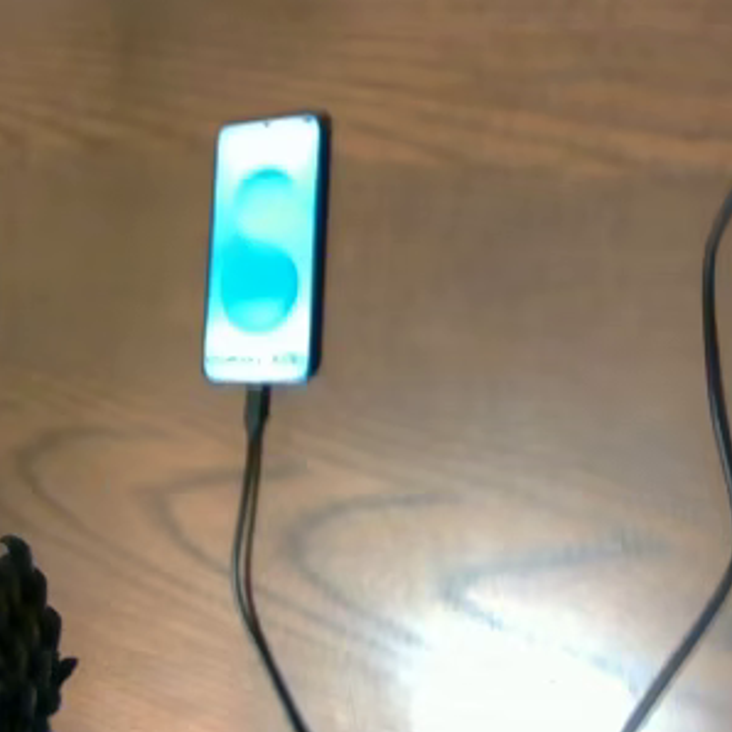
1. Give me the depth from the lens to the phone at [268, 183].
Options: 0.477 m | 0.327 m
0.477 m
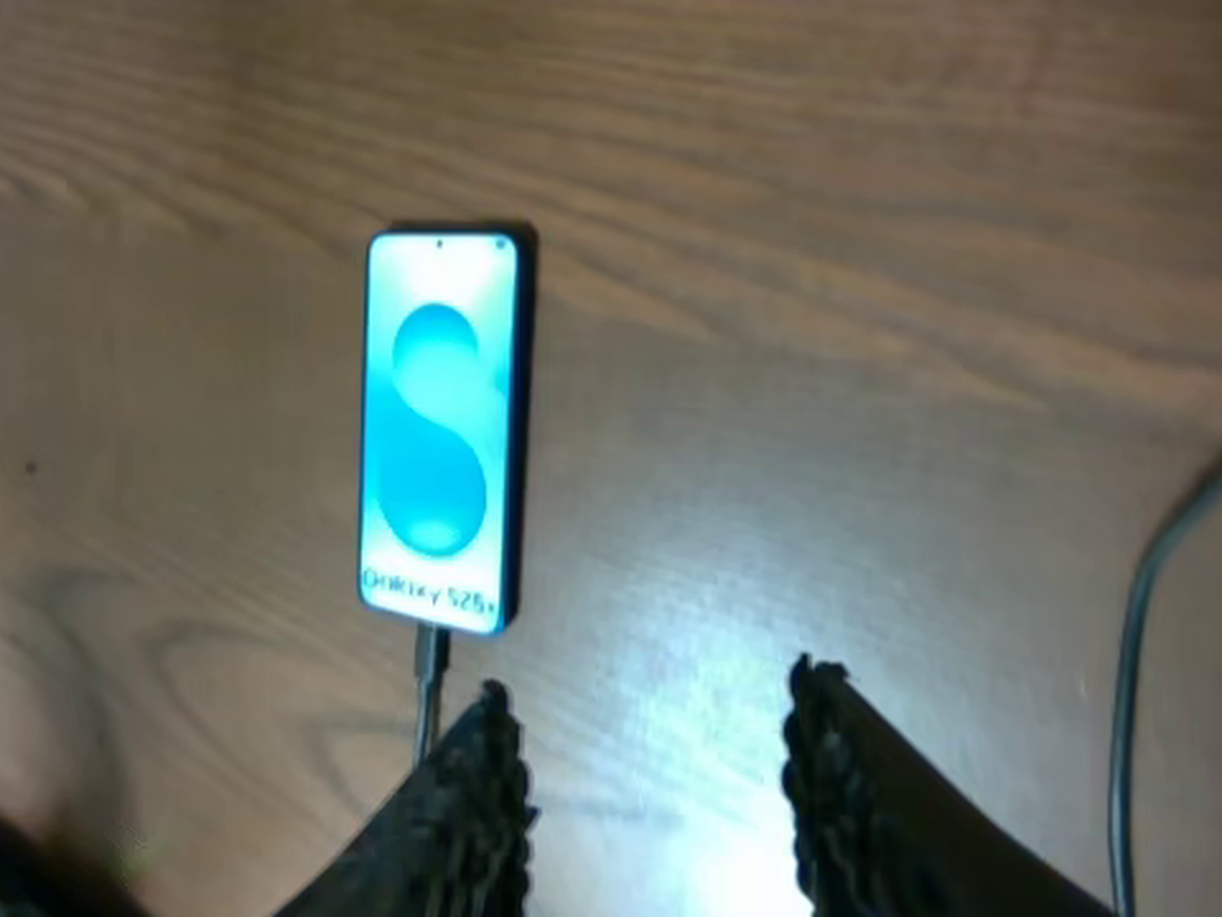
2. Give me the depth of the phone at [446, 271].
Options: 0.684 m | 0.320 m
0.320 m
